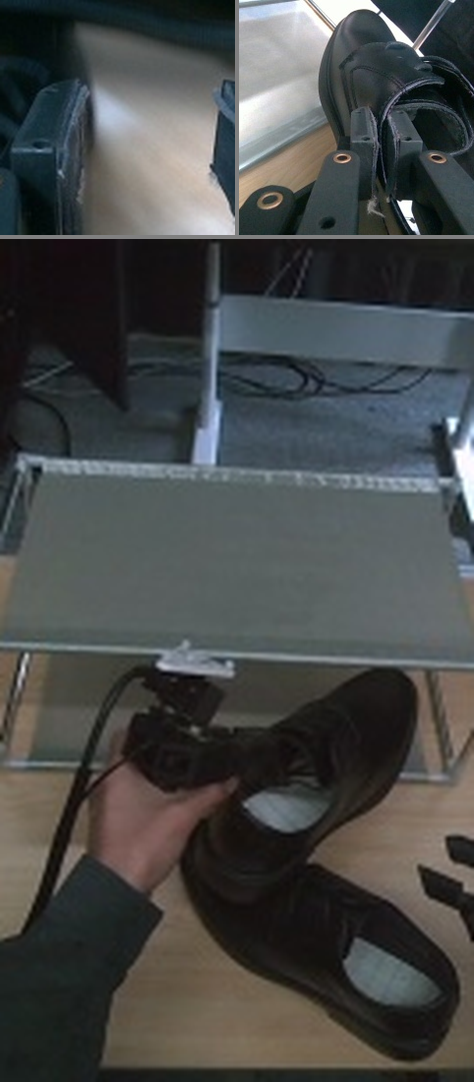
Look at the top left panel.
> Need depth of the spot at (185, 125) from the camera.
It's 281 mm away.
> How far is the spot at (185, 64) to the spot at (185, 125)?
They're about 53 mm apart.
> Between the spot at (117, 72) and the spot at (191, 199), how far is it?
Best guess: 108 mm.
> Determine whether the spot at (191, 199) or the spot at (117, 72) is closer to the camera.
It's the spot at (191, 199).
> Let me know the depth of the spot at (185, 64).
I'd estimate 311 mm.
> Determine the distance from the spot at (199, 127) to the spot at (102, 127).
roughly 64 mm
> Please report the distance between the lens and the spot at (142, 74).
Close to 306 mm.
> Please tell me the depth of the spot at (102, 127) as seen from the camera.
It's about 281 mm away.
